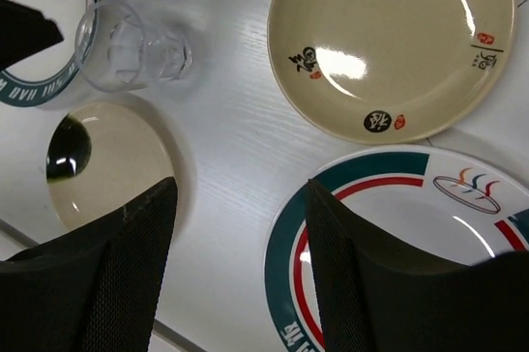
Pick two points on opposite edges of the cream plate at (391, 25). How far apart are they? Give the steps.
Real size ≈ 15.1 cm
Edges: (268, 26), (514, 26)
Size in pixels = 514 - 268 = 246 px
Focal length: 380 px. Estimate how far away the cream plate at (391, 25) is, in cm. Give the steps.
Distance = focal length · real size / size in pixels = 380 · 15.1 / 246 = 23.3 cm
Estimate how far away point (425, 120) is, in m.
0.242
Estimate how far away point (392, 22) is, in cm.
25.2
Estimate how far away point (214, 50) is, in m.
0.308
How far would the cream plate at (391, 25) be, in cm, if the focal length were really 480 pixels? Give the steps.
Distance = focal length · real size / size in pixels = 480 · 15.1 / 246 = 29.5 cm
